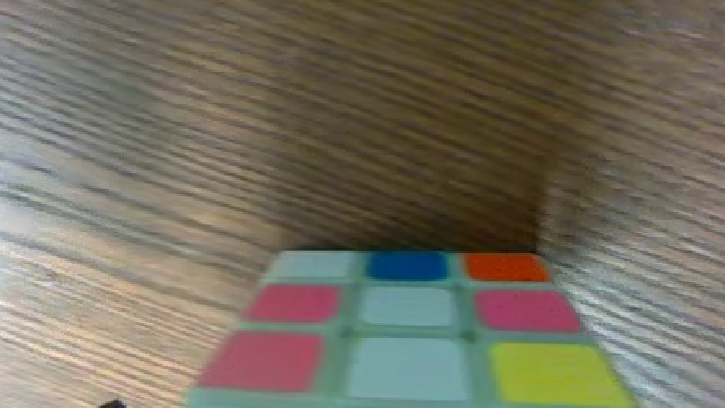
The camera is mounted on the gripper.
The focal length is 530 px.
depth of the spot at pixel (507,309) (millimetres) ... 89
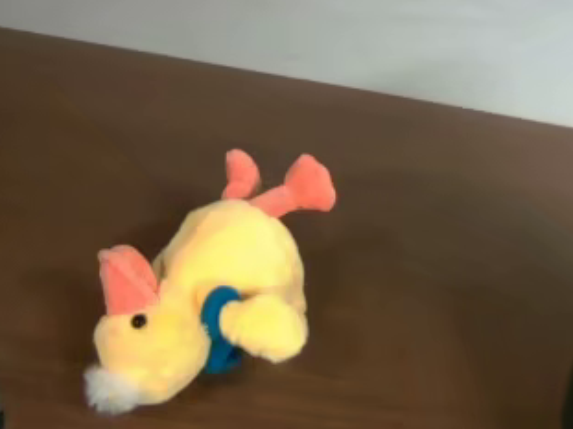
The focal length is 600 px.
depth of the spot at pixel (367,190) (millimetres) ... 454
